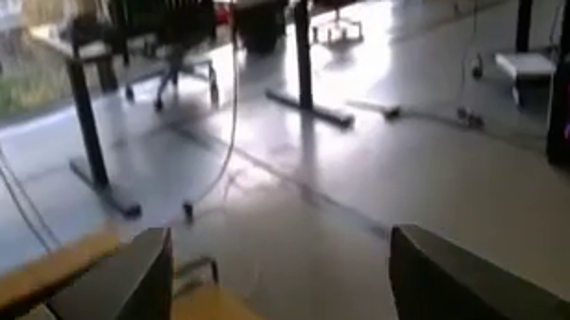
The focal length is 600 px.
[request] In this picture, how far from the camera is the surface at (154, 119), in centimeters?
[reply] 354.3 centimeters
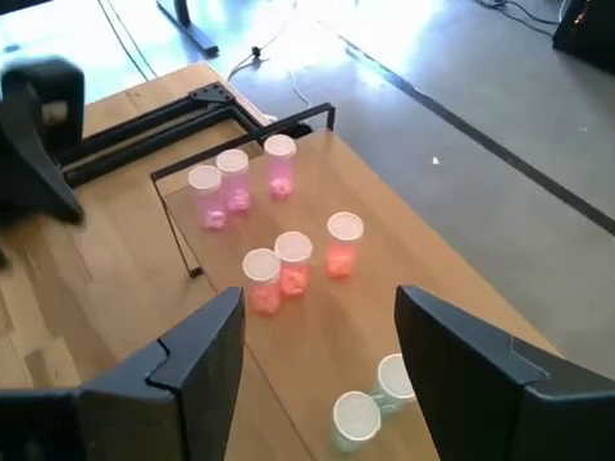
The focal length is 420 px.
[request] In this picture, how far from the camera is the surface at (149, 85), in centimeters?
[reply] 73.0 centimeters
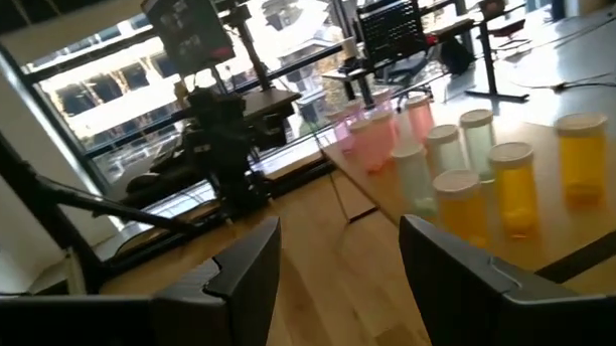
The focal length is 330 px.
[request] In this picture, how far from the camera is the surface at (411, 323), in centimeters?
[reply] 35.5 centimeters
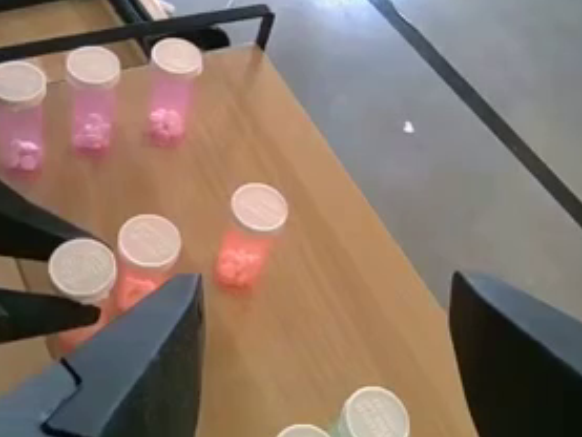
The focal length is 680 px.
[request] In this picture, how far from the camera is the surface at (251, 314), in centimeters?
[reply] 34.6 centimeters
